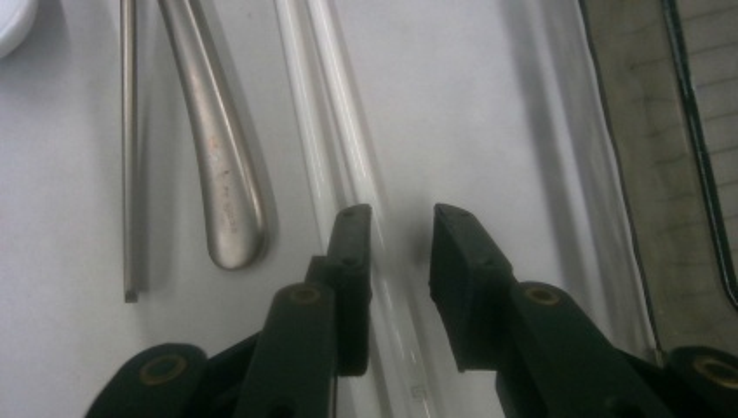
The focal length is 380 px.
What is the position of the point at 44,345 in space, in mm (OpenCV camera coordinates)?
(-102, 43, 118)

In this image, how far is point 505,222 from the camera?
118mm

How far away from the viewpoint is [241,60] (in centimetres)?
11.6

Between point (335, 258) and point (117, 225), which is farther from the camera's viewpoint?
point (117, 225)

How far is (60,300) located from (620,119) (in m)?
0.18

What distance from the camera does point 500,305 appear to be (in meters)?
0.07

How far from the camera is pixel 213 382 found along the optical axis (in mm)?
57

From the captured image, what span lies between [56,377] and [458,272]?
0.13 metres

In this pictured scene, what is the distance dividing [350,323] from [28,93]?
0.12 metres

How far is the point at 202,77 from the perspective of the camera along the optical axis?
113 millimetres

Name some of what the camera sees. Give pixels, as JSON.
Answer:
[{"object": "clear chopsticks", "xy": [336, 114]}]

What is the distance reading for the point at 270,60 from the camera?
0.12 meters

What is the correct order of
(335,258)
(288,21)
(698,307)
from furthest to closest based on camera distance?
1. (288,21)
2. (698,307)
3. (335,258)

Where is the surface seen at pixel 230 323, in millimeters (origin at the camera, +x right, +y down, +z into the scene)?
(-43, 36, 118)

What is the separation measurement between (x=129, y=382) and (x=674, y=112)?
0.12 m

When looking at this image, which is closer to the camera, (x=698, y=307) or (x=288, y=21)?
(x=698, y=307)

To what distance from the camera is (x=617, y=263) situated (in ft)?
0.39

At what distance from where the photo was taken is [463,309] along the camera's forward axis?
0.231 ft
